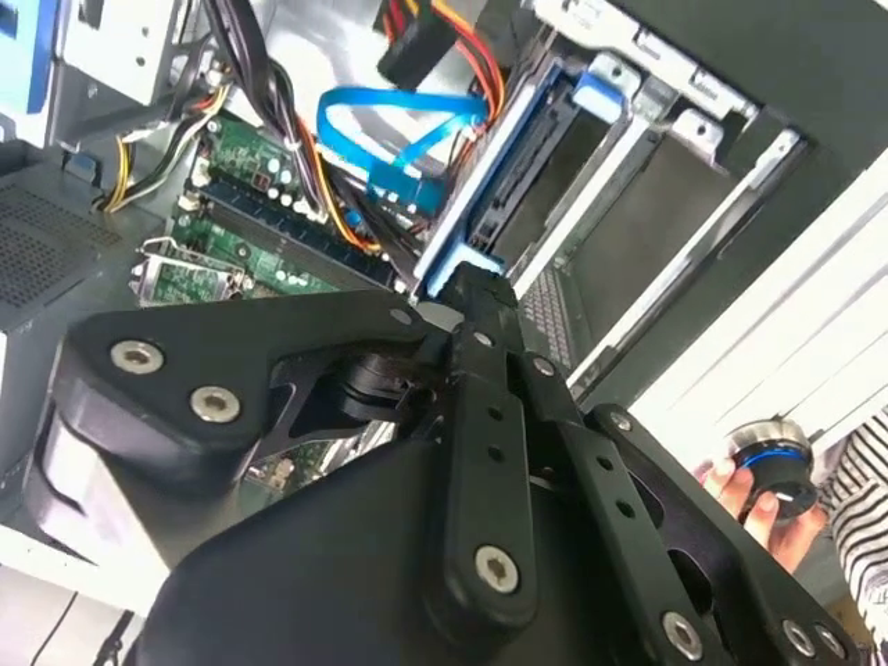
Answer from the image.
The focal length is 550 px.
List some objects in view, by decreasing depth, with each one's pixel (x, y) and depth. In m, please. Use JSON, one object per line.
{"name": "green circuit board", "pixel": [221, 265], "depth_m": 0.386}
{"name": "green circuit board", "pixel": [239, 150], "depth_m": 0.346}

